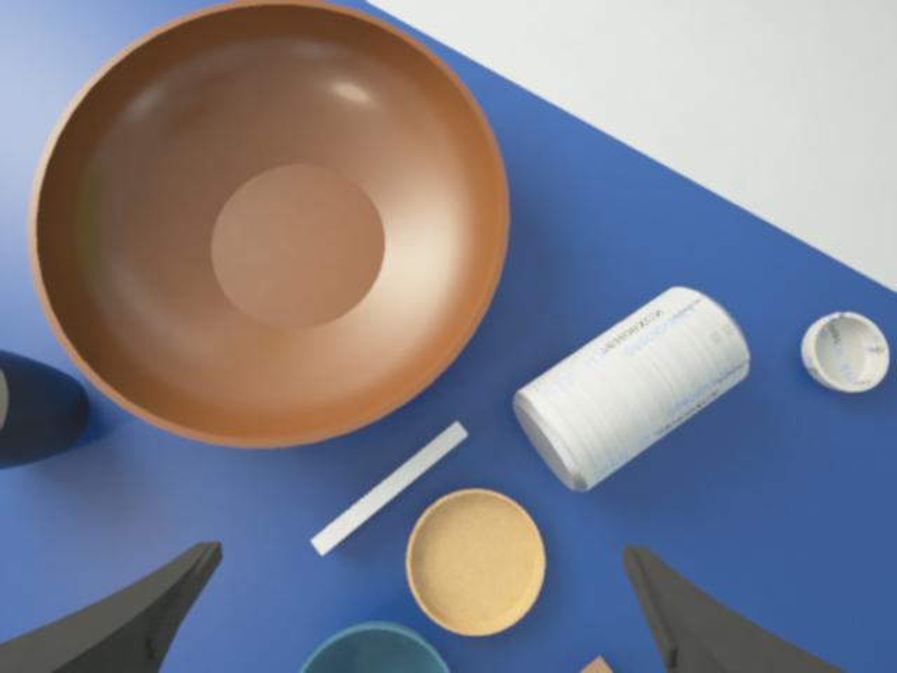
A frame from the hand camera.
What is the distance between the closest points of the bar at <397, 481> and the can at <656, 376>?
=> Around 1.2 inches
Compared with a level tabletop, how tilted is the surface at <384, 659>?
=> Around 0 degrees
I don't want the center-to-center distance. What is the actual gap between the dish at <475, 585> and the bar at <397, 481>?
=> Around 0.7 inches
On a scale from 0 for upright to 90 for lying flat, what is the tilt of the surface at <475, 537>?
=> Around 90 degrees
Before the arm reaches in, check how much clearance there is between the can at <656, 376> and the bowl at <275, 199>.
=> Around 1.7 inches
